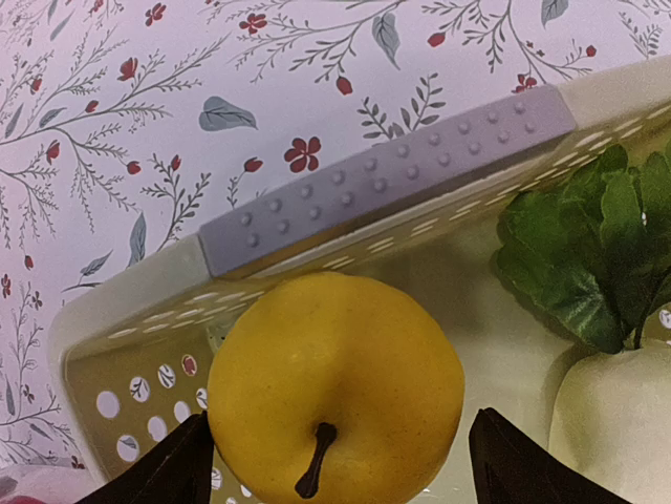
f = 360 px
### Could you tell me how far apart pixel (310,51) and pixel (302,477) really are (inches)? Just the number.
6.6

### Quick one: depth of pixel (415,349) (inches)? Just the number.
3.3

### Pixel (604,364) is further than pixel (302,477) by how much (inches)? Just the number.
0.9

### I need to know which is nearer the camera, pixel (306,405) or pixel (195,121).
pixel (306,405)

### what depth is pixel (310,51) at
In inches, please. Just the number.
6.0

